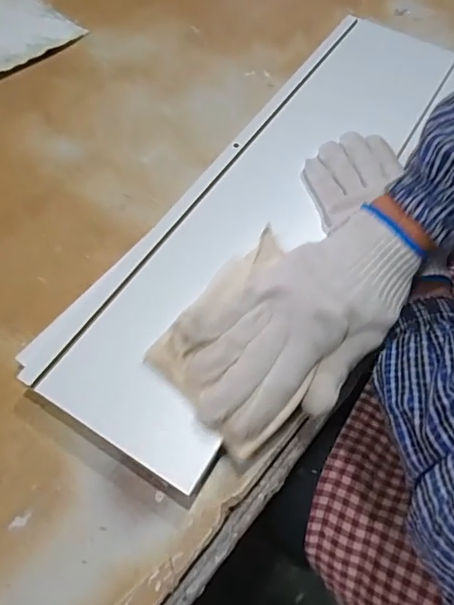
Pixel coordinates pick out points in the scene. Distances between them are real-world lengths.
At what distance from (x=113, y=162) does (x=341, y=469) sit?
354mm

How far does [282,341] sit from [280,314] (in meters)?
0.018

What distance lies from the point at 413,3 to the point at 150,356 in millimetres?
616

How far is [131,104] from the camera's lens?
53.7 cm

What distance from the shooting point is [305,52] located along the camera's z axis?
59.3 centimetres

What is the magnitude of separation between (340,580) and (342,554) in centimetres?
2.1

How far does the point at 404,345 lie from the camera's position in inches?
13.27

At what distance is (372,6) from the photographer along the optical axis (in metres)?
0.637

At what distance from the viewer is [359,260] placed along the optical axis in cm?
33.4

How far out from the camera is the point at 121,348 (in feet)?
1.238

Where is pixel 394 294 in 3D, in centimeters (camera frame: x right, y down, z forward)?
(11.3, -0.7, 32.9)

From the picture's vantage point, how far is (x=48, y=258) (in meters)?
0.441

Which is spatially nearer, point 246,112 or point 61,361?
point 61,361

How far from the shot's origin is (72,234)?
0.452 metres

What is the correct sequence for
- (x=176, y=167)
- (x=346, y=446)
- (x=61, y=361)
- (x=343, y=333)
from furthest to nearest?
(x=176, y=167), (x=346, y=446), (x=61, y=361), (x=343, y=333)

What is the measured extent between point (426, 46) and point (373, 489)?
0.501 metres

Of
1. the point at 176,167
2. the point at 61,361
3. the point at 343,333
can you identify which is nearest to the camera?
the point at 343,333

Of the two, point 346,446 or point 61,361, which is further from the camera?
point 346,446

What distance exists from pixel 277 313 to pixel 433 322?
0.108 metres

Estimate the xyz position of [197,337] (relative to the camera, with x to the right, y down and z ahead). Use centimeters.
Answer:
(-1.9, 2.1, 35.7)

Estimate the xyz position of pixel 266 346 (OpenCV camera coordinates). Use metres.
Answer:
(0.028, 0.027, 0.341)

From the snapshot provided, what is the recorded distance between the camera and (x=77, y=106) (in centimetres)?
52.6

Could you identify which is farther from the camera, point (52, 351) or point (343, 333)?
point (52, 351)
